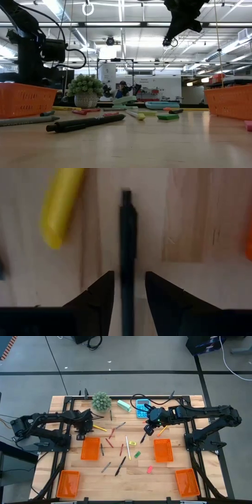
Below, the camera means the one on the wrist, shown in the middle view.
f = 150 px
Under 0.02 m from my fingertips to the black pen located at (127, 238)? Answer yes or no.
no
